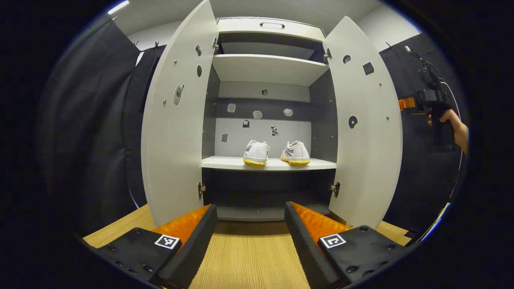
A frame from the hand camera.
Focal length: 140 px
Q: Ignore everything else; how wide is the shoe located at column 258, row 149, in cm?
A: around 6.6 cm
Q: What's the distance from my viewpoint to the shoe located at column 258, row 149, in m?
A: around 0.421 m
